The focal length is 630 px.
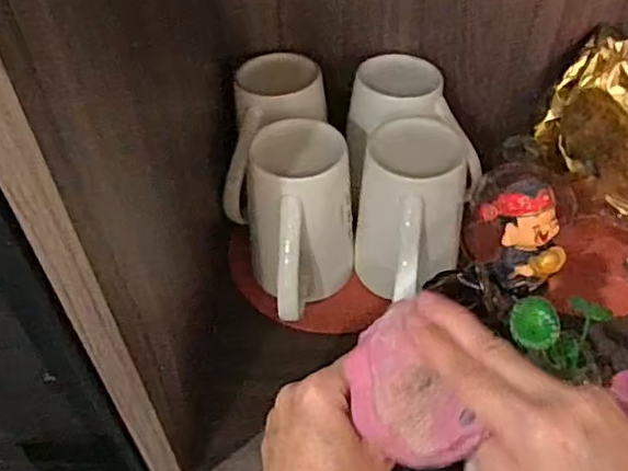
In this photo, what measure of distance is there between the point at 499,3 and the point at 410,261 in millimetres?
208

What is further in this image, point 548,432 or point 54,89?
point 548,432

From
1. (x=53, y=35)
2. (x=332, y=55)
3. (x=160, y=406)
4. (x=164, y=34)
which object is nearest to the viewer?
(x=53, y=35)

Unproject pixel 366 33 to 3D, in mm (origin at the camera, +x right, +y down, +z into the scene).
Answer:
(40, -153, 480)

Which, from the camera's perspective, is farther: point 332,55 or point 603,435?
point 332,55

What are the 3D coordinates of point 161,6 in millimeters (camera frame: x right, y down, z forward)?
(-105, -158, 435)

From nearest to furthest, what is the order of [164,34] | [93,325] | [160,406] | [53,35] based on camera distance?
1. [53,35]
2. [93,325]
3. [160,406]
4. [164,34]

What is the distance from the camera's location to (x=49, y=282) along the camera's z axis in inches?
9.35

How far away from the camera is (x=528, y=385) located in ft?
0.913

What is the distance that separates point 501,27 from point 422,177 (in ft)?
0.526

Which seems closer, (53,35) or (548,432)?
(53,35)

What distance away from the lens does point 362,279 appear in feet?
1.574

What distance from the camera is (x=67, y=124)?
0.213 meters

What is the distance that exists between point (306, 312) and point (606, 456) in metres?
0.234

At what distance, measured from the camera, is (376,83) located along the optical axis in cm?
45.7

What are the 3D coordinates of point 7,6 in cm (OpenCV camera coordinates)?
(-8.3, -6.2, 17.2)

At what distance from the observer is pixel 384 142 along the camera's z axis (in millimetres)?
412

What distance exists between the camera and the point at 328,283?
1.525ft

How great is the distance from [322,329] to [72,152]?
0.266 meters

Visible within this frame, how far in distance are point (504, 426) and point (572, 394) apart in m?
0.034

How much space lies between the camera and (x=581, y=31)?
1.548 ft

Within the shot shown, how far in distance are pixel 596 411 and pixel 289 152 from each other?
233 mm

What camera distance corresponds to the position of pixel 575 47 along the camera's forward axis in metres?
0.480
